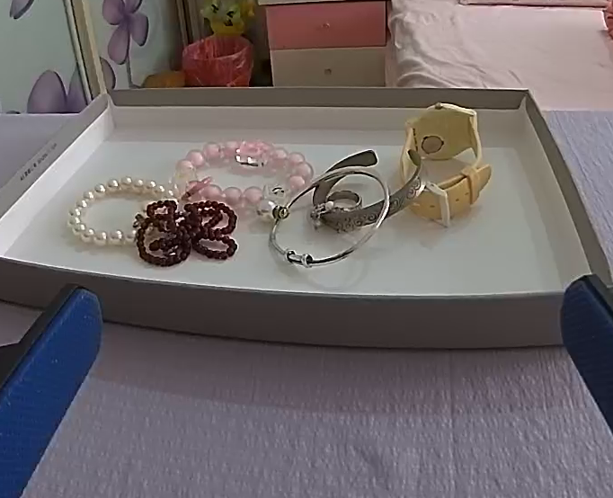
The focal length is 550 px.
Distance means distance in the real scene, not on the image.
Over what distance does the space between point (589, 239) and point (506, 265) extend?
0.047m

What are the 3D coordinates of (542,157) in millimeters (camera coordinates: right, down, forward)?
(147, -52, 321)

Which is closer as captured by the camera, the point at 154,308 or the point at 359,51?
the point at 154,308

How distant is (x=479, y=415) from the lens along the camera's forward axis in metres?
0.209

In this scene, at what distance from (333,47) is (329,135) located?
163.8 cm

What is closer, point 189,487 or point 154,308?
point 189,487

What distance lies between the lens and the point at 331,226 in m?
0.308

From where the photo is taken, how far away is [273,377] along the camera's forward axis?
235 mm

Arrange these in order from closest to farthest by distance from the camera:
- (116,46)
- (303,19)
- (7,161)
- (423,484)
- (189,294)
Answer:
1. (423,484)
2. (189,294)
3. (7,161)
4. (116,46)
5. (303,19)

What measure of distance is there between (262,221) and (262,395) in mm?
119

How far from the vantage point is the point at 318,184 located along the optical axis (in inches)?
12.86

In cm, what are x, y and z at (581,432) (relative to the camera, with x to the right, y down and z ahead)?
(10.5, 7.8, 19.3)

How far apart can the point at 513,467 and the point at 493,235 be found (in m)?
0.140

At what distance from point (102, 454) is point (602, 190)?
0.313 metres

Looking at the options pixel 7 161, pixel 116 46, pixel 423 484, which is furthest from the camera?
pixel 116 46

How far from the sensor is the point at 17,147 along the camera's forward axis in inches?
16.52

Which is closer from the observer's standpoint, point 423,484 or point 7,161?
point 423,484

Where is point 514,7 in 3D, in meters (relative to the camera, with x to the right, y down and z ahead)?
(0.654, -0.731, 1.522)

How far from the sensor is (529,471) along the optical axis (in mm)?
185

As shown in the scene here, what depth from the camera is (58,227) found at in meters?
0.326

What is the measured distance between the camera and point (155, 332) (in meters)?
0.258

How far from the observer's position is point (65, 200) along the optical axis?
0.349m

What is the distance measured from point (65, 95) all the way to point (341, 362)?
143.6cm
